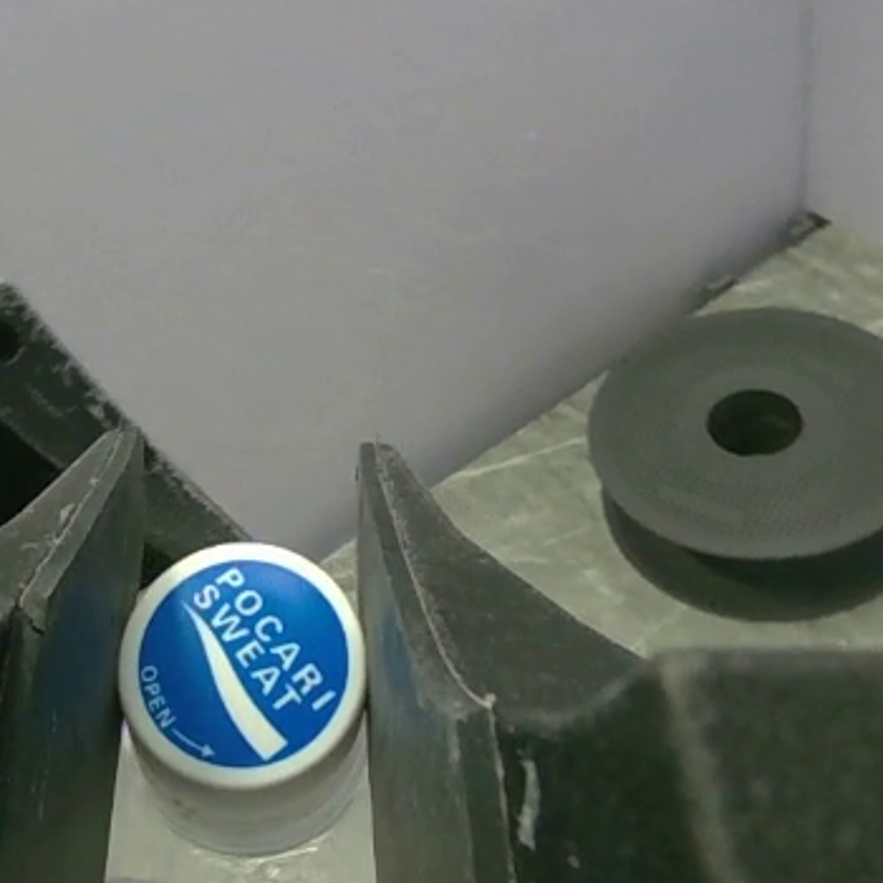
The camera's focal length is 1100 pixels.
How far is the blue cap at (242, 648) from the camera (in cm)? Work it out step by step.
True span ≈ 2.8 cm
Opposite edges: (242, 543), (242, 788)
Span in the image = 788 − 543 = 245 px
Distance = focal length × true span ÷ span in the image = 1100 × 2.8 ÷ 245 = 12.6 cm
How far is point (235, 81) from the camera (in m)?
0.614
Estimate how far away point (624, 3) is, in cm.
70.8
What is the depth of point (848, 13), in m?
0.746
